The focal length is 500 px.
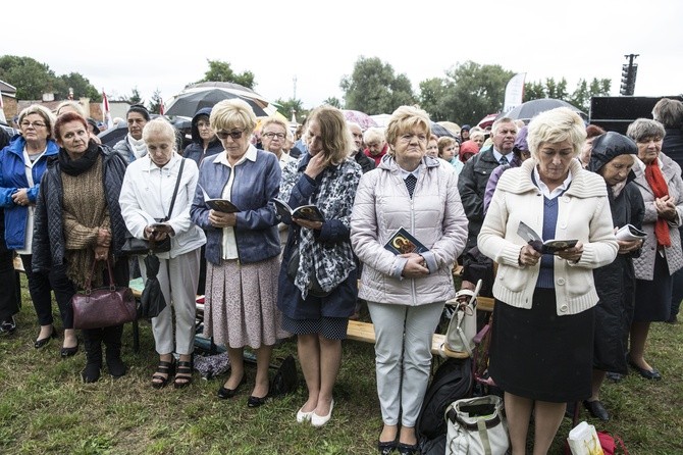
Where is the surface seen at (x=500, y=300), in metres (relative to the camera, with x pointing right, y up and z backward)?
(0.87, -0.40, -2.75)

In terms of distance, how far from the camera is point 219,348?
179 inches

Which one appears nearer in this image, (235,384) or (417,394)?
(417,394)

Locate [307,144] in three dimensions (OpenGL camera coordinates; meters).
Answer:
(-0.22, 0.54, -3.24)

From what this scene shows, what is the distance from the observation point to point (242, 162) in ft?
11.7

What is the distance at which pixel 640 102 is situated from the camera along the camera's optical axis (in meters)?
7.91

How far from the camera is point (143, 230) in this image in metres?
3.70

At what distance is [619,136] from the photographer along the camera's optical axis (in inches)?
123

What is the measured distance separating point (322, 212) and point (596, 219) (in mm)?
1543

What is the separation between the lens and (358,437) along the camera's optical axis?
3336 mm

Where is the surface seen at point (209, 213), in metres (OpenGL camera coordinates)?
(-0.91, 0.10, -3.46)

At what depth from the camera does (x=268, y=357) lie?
376cm

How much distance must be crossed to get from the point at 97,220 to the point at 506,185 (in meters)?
3.17

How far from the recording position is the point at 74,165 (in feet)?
13.0

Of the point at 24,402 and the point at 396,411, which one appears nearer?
the point at 396,411

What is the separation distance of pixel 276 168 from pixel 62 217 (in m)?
1.85

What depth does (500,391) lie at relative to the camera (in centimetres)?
331

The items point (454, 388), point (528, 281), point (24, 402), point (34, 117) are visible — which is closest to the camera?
point (528, 281)

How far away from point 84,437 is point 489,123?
19.0 meters

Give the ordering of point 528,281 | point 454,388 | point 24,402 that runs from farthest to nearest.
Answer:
point 24,402 → point 454,388 → point 528,281

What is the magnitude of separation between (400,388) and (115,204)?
8.66 ft

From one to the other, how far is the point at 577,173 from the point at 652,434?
1.97m

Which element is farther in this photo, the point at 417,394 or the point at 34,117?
the point at 34,117
